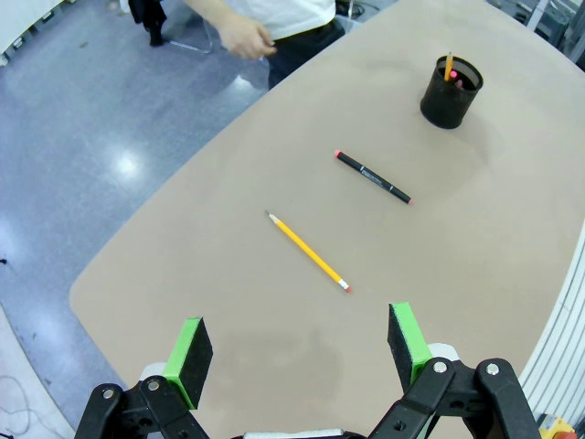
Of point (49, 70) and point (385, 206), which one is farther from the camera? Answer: Point (49, 70) lies farther out.
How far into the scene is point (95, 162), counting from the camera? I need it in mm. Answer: Roughly 1645 mm from the viewpoint.
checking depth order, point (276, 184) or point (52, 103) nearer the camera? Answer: Looks like point (276, 184).
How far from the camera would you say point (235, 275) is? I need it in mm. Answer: Roughly 441 mm from the viewpoint.
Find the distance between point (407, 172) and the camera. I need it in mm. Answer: It's 487 mm away.
